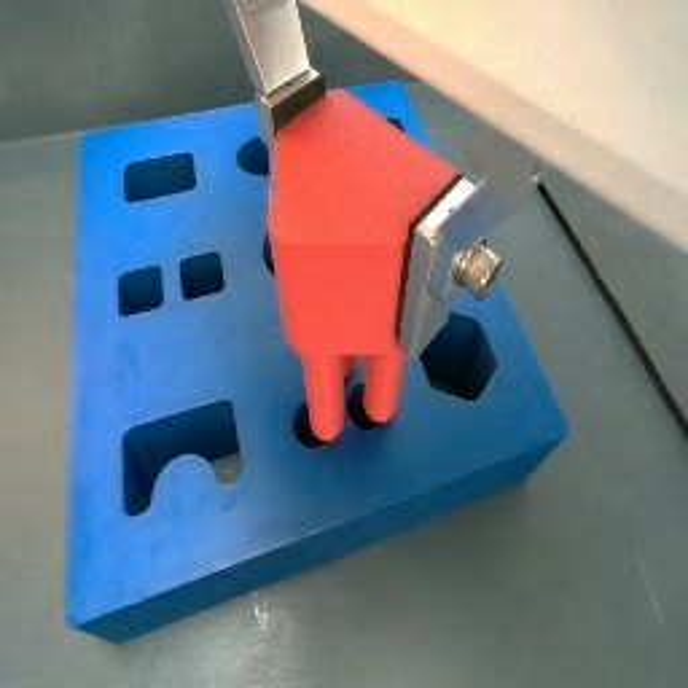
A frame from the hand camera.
The image puts pixel [286, 95] at a depth of 13.5 centimeters.
Pixel [450, 657] lies at roughly 20.6 centimeters from the camera.
From where the picture was taken, pixel [307, 665] is about 20.1 centimeters away.
